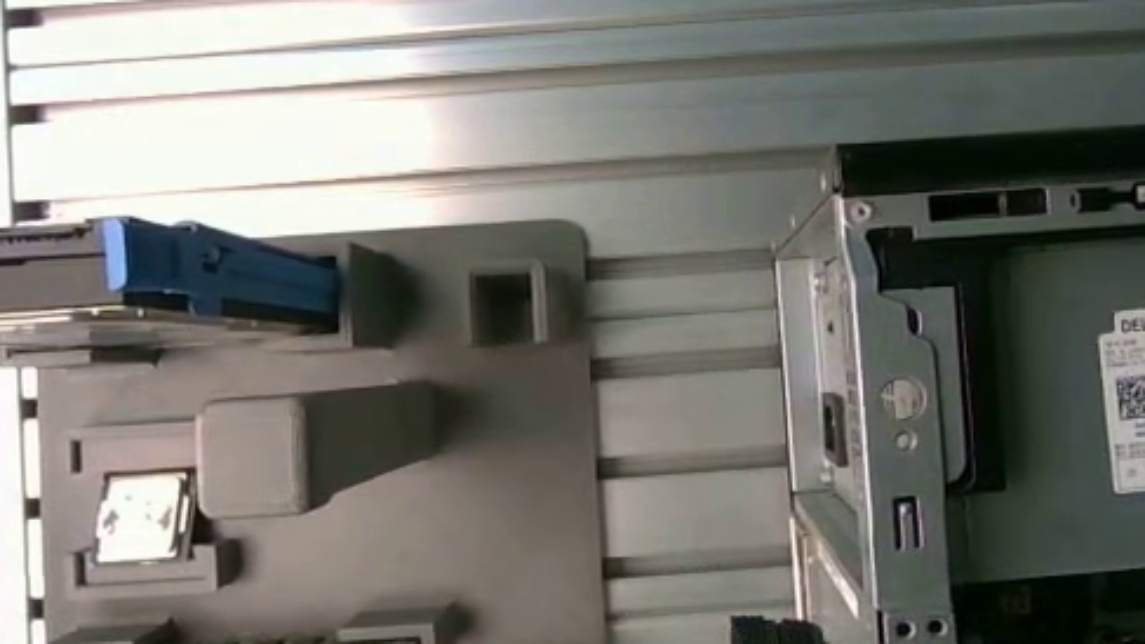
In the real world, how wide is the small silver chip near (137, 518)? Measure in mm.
roughly 34 millimetres
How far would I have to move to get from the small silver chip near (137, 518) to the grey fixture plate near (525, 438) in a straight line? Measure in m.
roughly 0.150 metres
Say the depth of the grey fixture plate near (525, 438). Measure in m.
roughly 0.368 metres
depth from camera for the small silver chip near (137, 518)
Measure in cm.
roughly 35.3 centimetres
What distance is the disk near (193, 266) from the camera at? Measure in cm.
roughly 23.4 centimetres
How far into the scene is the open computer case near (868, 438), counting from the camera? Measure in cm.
roughly 20.2 centimetres
